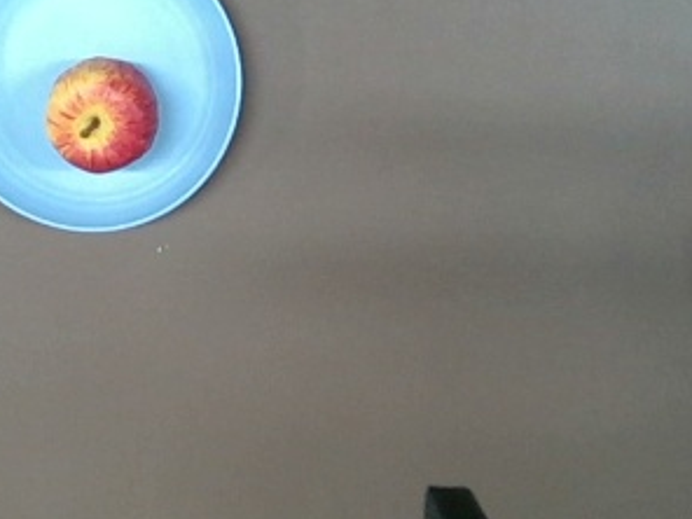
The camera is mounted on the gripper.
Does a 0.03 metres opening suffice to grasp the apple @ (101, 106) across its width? no
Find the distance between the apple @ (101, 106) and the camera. about 0.557 metres
